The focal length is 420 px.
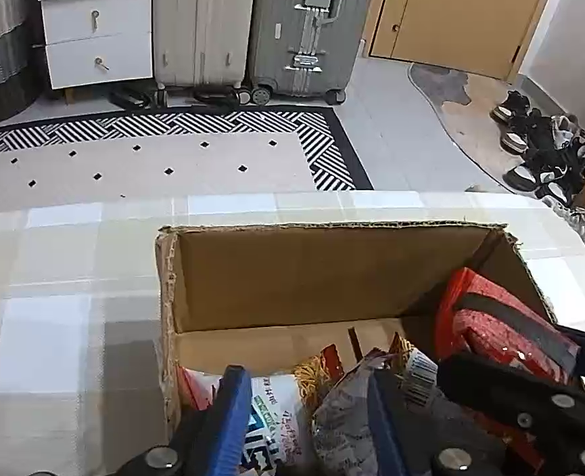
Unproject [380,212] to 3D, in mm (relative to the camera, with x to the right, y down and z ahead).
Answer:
(81, -24, 381)

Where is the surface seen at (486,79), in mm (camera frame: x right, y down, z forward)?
(1039, -882, 1981)

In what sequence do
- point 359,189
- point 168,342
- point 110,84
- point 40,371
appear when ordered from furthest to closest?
point 110,84 → point 359,189 → point 40,371 → point 168,342

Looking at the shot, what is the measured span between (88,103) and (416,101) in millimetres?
1239

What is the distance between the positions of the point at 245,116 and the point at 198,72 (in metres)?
0.214

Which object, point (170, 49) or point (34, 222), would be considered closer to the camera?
point (34, 222)

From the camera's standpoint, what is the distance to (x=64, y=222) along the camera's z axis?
0.322 metres

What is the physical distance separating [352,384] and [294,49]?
1240 mm

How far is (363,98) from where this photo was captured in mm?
1511

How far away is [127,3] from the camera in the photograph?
1.017 metres

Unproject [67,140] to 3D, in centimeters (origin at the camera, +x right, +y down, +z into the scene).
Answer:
(-67.7, -30.4, 110.7)

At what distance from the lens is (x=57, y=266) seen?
0.291 meters

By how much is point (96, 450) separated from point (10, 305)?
13.5 cm

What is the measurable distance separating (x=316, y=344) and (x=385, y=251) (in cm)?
8.5

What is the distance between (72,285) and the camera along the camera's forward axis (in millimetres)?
282

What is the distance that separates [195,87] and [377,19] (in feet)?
3.155

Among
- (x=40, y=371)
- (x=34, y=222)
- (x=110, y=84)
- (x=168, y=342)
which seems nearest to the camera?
(x=168, y=342)

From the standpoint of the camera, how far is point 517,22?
5.793ft

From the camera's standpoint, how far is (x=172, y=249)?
186 millimetres

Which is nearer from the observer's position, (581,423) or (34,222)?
(581,423)

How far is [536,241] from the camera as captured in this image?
39.4 centimetres

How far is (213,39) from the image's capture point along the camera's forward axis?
1.166 metres

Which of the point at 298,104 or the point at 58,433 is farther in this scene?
the point at 298,104
